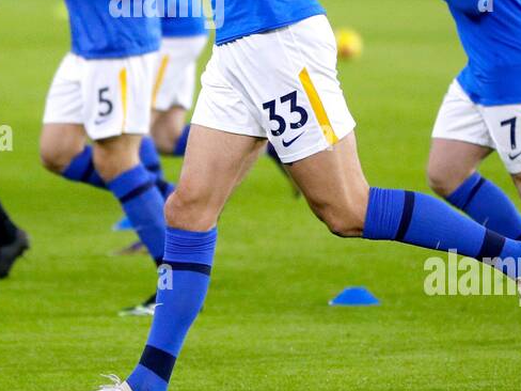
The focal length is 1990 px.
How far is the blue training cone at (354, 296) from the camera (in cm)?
924.2
